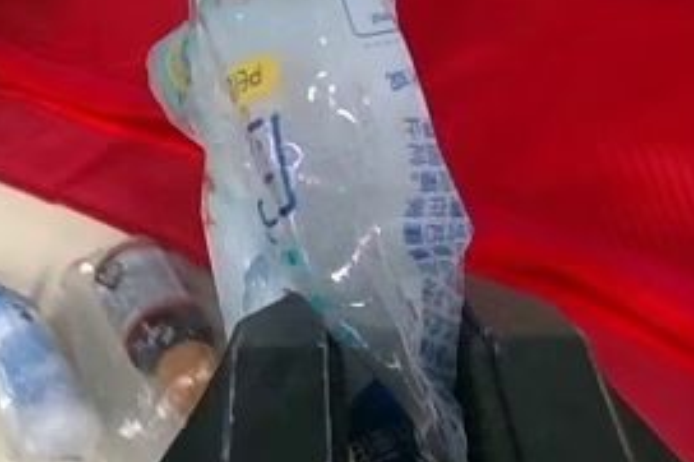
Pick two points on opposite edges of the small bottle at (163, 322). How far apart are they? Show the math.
Physical size ≈ 2.7 cm
Edge pixels: (125, 348), (195, 301)
Apparent size = √((195 - 125)² + (348 - 301)²) = 84 px
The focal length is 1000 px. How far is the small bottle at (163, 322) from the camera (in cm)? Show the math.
Depth = focal length · physical size / apparent size = 1000 · 2.7 / 84 = 32.1 cm
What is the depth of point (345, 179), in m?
0.085
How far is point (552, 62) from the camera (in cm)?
32.0
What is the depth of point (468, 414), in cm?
7.7
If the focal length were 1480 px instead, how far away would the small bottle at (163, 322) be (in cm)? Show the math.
Depth = focal length · physical size / apparent size = 1480 · 2.7 / 84 = 47.6 cm
